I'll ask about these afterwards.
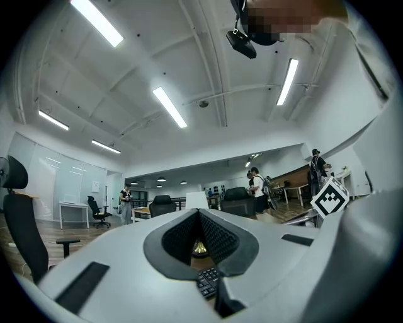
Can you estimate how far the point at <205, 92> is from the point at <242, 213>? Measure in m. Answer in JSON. {"value_m": 2.95}
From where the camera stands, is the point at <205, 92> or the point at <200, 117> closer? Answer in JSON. {"value": "point at <205, 92>"}
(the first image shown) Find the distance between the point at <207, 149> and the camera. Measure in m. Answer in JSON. {"value_m": 3.46}
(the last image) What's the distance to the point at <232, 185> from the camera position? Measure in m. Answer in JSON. {"value_m": 4.90}
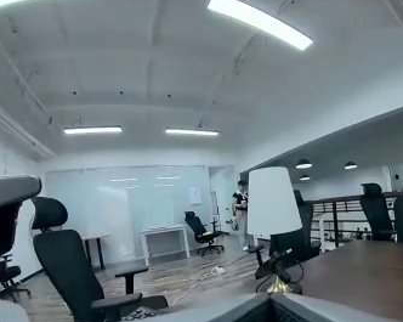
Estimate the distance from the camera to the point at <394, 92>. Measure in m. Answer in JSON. {"value_m": 1.60}
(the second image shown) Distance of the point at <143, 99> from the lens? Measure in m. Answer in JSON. {"value_m": 4.64}
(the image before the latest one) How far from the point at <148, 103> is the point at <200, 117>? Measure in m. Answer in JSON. {"value_m": 1.82}
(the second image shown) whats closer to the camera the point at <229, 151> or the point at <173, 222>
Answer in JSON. {"value": "point at <173, 222>"}
